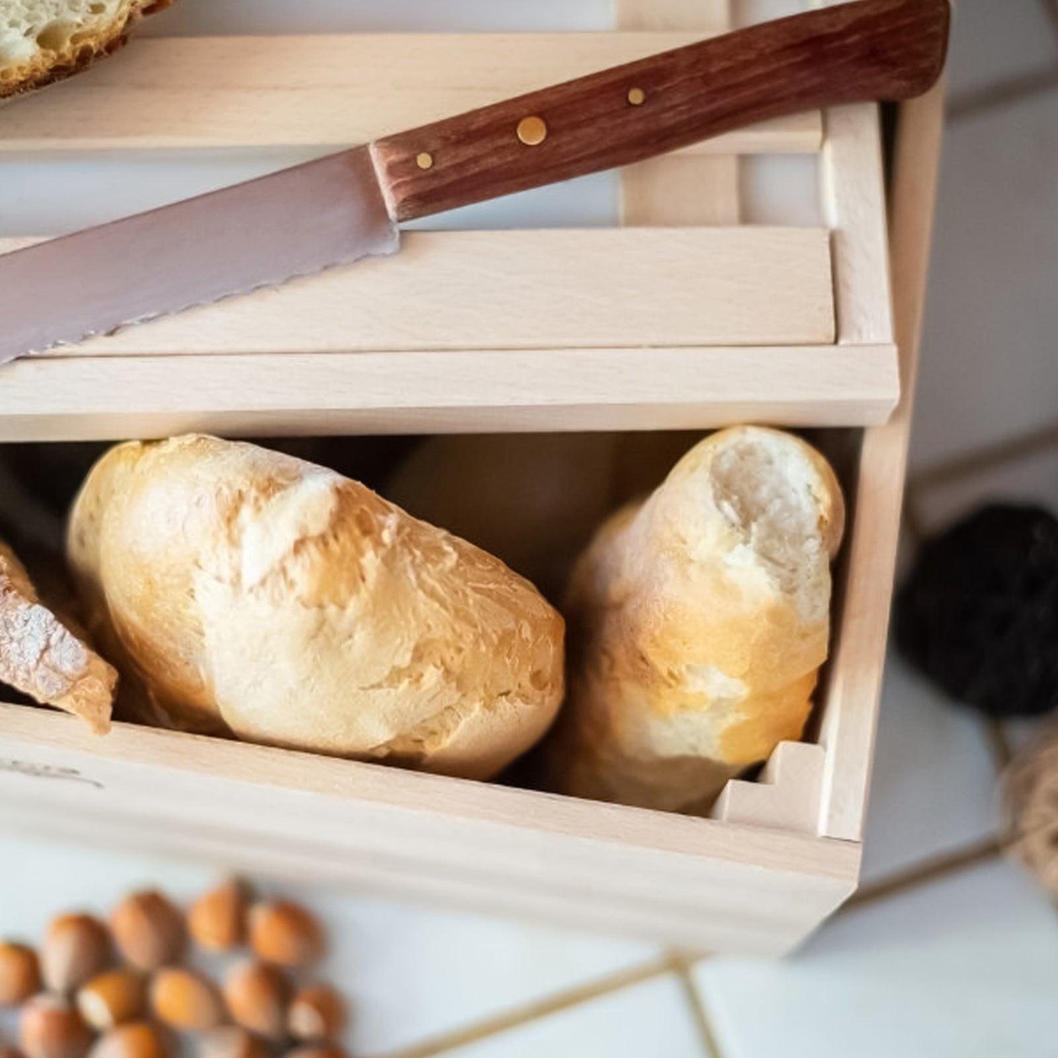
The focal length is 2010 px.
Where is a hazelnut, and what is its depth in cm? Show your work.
Pixel: (147, 930)
Edge pixels: (129, 896), (165, 962)
Size in the image = √((165 - 129)² + (962 - 896)²) = 75 px
Real size ≈ 2.0 cm
Depth = focal length × real size / size in the image = 2010 × 2.0 / 75 = 53.6 cm
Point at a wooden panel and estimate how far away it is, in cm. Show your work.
Pixel: (878, 488)
Edge pixels: (841, 837), (931, 91)
Size in the image = √((931 - 841)² + (837 - 91)²) = 751 px
Real size ≈ 16.5 cm
Depth = focal length × real size / size in the image = 2010 × 16.5 / 751 = 44.2 cm
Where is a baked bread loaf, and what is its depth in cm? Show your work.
Pixel: (309, 609)
Edge pixels: (72, 517), (554, 707)
Size in the image = √((554 - 72)² + (707 - 517)²) = 518 px
Real size ≈ 10.8 cm
Depth = focal length × real size / size in the image = 2010 × 10.8 / 518 = 41.9 cm
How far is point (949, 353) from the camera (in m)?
0.566
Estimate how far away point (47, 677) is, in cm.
42.3
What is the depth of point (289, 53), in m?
0.456
